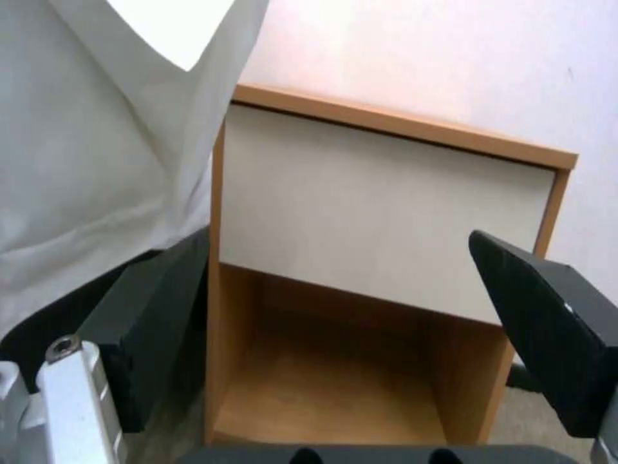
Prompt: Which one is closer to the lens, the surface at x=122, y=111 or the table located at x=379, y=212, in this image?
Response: That's the surface at x=122, y=111.

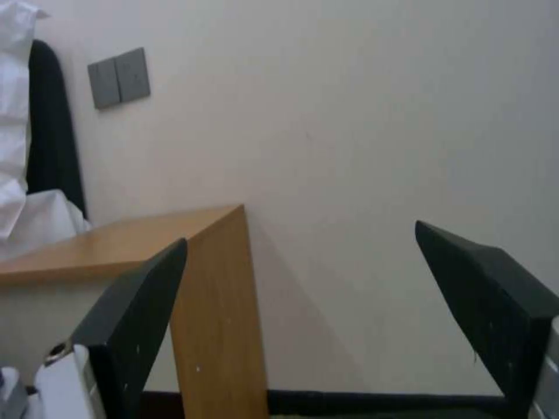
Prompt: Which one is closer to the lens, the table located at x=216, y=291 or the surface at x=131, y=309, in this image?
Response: That's the surface at x=131, y=309.

